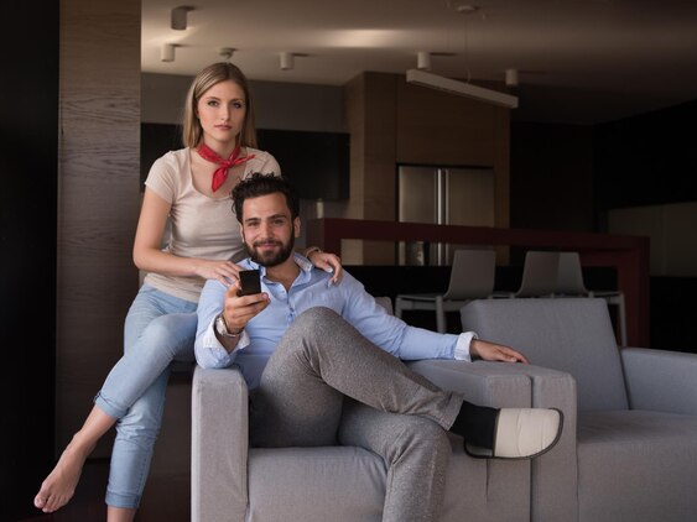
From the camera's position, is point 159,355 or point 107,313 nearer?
point 159,355

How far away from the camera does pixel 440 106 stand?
8.92m

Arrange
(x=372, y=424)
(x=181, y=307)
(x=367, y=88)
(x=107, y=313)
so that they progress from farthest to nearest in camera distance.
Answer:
(x=367, y=88) > (x=107, y=313) > (x=181, y=307) > (x=372, y=424)

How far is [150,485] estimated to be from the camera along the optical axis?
353 cm

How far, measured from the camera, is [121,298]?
12.9 ft

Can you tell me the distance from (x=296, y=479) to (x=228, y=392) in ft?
0.83

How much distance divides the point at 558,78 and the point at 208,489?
7.22m

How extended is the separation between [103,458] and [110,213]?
102 cm

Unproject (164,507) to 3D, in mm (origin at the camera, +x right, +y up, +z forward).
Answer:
(-623, -834, 3240)

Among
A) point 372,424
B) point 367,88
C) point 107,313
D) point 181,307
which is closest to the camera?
point 372,424

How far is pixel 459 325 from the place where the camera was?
670 cm

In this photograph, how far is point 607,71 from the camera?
8.40 meters

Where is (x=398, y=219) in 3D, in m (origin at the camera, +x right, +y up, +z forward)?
(0.45, 0.38, 8.74)

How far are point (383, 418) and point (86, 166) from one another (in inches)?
82.2

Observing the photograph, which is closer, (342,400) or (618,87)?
(342,400)

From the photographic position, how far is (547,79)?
8.75 m

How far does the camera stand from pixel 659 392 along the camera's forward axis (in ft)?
10.3

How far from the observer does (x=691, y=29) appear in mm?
6903

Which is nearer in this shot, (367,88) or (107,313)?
(107,313)

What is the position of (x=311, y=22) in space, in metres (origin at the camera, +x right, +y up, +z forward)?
(-0.26, 1.69, 6.79)

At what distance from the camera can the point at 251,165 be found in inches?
117

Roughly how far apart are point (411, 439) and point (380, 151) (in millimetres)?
6606

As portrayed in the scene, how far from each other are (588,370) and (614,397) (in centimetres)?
13
